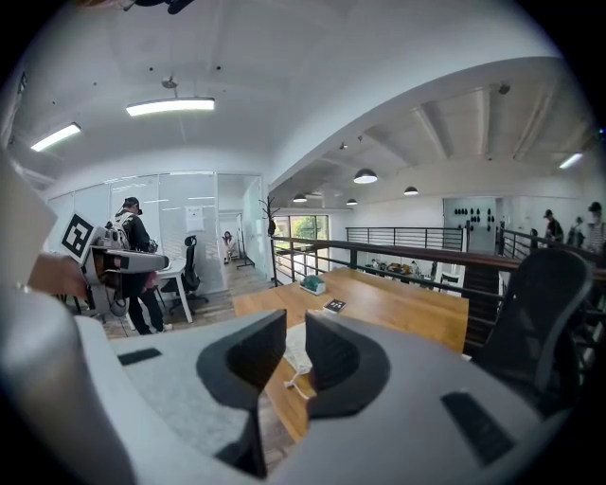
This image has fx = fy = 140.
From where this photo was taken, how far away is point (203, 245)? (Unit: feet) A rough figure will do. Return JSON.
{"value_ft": 8}

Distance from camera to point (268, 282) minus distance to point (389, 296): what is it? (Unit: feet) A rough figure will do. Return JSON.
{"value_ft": 8}

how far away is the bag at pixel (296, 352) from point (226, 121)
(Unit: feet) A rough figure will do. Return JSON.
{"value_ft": 12}

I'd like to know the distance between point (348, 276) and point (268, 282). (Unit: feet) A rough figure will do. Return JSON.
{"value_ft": 7}

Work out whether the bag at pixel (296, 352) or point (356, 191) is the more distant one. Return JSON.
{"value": "point (356, 191)"}

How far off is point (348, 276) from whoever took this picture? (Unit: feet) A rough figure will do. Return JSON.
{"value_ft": 4}

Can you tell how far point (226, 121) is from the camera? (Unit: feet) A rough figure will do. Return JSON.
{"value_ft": 7}

